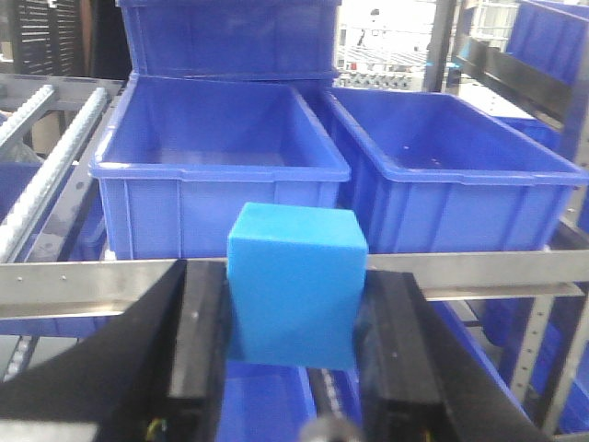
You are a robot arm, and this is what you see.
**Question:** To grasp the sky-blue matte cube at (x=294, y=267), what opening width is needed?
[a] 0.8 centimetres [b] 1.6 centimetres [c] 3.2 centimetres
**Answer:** [c] 3.2 centimetres

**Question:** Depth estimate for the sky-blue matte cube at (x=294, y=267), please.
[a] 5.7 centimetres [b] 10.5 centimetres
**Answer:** [b] 10.5 centimetres

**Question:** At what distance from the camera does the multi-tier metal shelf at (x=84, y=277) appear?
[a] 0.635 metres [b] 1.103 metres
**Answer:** [a] 0.635 metres

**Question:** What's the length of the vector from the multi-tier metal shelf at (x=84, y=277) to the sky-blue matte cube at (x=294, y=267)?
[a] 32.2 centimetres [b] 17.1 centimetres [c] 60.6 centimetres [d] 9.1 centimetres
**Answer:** [c] 60.6 centimetres

